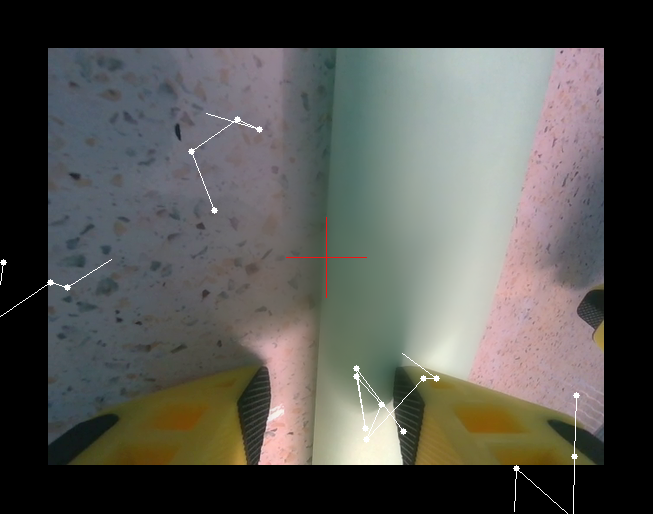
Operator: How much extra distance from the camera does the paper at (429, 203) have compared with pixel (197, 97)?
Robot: about 3.0 cm
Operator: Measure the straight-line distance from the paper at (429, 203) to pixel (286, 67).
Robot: about 4.9 cm
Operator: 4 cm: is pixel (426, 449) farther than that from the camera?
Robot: yes
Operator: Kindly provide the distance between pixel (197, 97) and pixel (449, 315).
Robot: about 9.9 cm
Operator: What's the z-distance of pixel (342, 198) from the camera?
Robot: about 8.1 cm
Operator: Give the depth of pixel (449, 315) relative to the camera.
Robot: about 11.7 cm
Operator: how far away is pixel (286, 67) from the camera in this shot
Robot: about 6.8 cm
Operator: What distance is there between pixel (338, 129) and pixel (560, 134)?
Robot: about 10.9 cm
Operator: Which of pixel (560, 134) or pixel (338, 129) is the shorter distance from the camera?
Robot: pixel (338, 129)
